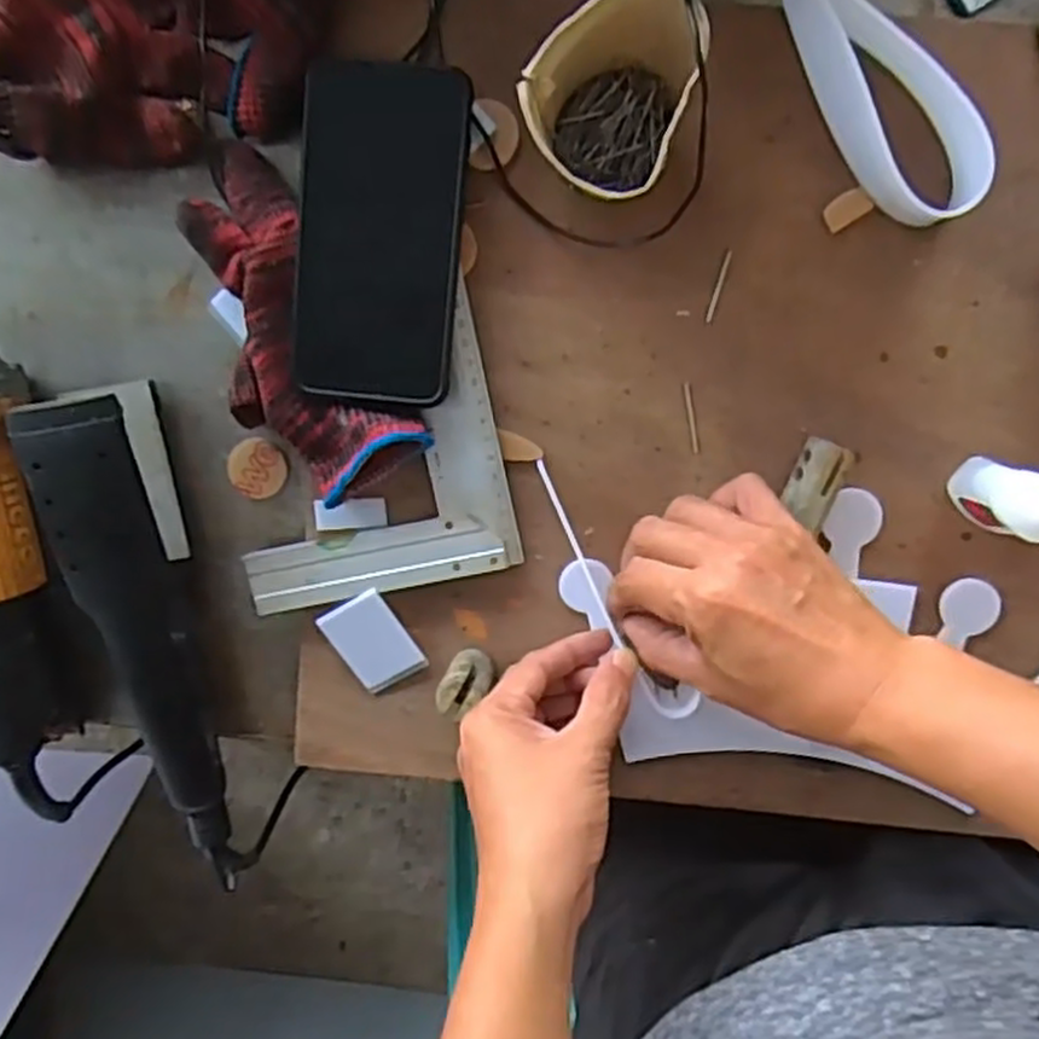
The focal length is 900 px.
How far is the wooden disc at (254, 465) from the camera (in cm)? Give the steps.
Opposite edges: (257, 436), (257, 501)
True size parallel to the image plane ≈ 3.7 cm
Size in the image = 501 − 436 = 65 px
Depth = focal length × true size ÷ size in the image = 900 × 3.7 ÷ 65 = 51.2 cm
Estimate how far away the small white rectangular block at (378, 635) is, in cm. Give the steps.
Opposite edges: (343, 603), (400, 681)
True size parallel to the image plane ≈ 5.4 cm
Size in the image = √((400 − 343)² + (681 − 603)²) = 97 px
Depth = focal length × true size ÷ size in the image = 900 × 5.4 ÷ 97 = 50.1 cm
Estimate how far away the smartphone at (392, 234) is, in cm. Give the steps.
Opposite edges: (390, 63), (364, 401)
True size parallel to the image plane ≈ 16.9 cm
Size in the image = √((390 − 364)² + (401 − 63)²) = 339 px
Depth = focal length × true size ÷ size in the image = 900 × 16.9 ÷ 339 = 44.9 cm
